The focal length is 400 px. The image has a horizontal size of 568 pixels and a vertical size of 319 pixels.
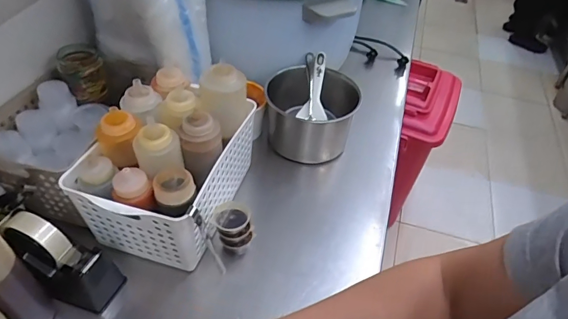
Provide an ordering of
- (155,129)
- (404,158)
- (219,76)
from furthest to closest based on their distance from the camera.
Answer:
(404,158) > (219,76) > (155,129)

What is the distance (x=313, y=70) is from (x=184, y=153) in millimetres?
351

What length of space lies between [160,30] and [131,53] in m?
0.14

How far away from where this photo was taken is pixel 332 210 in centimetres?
69.5

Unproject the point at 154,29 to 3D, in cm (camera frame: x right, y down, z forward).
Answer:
(-19.2, -19.3, 59.9)

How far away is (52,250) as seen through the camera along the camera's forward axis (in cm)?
50.6

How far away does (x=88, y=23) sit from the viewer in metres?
0.69

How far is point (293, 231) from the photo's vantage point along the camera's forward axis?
0.65 meters

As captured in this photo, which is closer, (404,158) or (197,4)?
(197,4)

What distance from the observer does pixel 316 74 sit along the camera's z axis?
0.78 meters

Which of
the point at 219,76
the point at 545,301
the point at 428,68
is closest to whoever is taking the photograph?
the point at 545,301

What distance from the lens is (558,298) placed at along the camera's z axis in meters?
0.23

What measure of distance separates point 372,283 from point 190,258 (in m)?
0.28

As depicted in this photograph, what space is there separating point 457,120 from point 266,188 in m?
1.91

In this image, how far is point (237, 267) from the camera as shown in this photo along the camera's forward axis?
0.59m

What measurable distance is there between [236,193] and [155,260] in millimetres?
163

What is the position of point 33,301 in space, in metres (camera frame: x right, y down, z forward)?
(-0.305, 0.173, 0.497)

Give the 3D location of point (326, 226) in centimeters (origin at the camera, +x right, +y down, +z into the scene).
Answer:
(7.2, 11.3, 66.8)

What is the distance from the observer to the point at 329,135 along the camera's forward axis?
71.1 cm

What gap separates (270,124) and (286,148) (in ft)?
0.26

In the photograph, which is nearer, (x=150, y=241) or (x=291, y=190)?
(x=150, y=241)

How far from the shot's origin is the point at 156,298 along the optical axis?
0.59 metres
